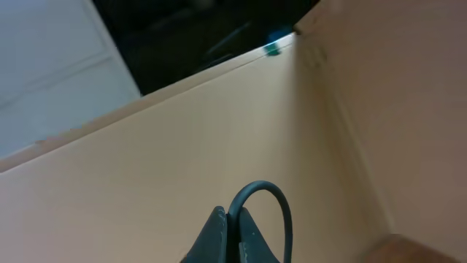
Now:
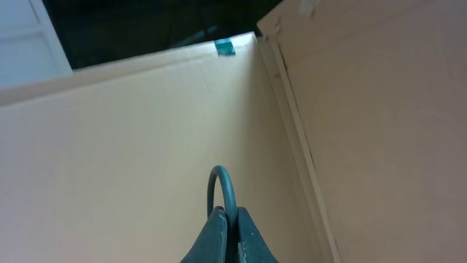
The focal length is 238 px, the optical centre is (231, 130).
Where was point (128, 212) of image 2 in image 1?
[216, 184]
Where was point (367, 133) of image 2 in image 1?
[403, 103]
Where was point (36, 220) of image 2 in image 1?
[160, 191]
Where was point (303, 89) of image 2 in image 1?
[342, 73]
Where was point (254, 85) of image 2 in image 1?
[299, 76]
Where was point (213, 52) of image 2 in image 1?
[262, 55]
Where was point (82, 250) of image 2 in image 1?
[189, 212]
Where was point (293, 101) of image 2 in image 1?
[335, 84]
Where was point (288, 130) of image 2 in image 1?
[333, 110]
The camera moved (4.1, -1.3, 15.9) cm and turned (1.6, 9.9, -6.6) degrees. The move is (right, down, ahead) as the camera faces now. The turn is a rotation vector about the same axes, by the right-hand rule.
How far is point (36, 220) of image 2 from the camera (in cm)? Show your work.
Match in image 1: (160, 191)
Lens distortion: small
With the camera's turn undone = (160, 191) rotated by (-1.6, -9.9, 6.6) degrees = (104, 191)
Parallax in x = 104 - 36 = 68 px
Pixels from centre = 104 - 231 = -127 px
Depth = (focal length × move right - pixels from centre × move ahead) / parallax = (238 × 4.1 - (-127) × 15.9) / 68 = (975.8 - (-2019.3)) / 68 = 2995.1 / 68 = 44.0 cm
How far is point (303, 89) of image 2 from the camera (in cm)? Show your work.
Match in image 1: (342, 73)
Lens distortion: small
With the camera's turn undone = (342, 73) rotated by (-1.6, -9.9, 6.6) degrees = (300, 93)
Parallax in y = 93 - 89 = 4 px, too small to triangulate
Depth by eye ≈ 62.4 cm
